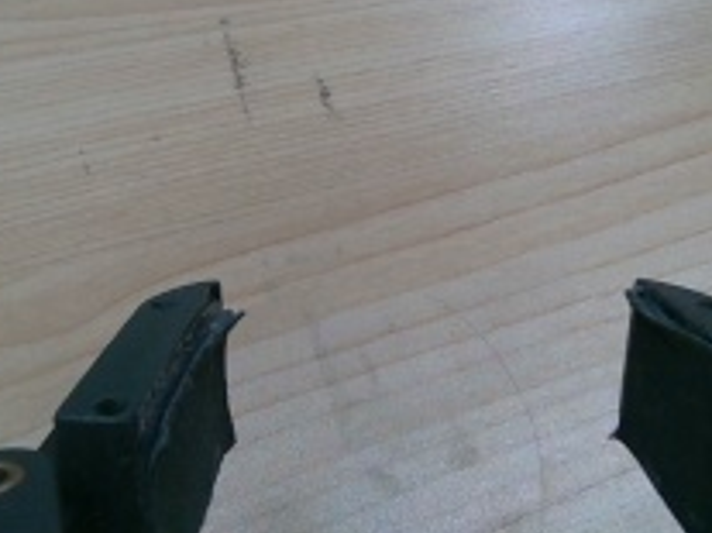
Looking at point (125,166) and point (280,465), the camera sits closer to point (280,465).
The estimated depth of point (435,266) from the camera is one hundred sixty-nine millimetres.
The estimated depth of point (180,510) from the camera is eighty millimetres.
Seen from the camera, point (493,369) lies at a depth of one hundred fifty-five millimetres.
The z-distance from the camera to point (8,235) is one hundred seventy-six millimetres.
The picture puts point (276,386) at a depth of one hundred fifty-four millimetres.
Measured in 3D, the distance from point (280,465) to point (276,386) is seventeen millimetres.
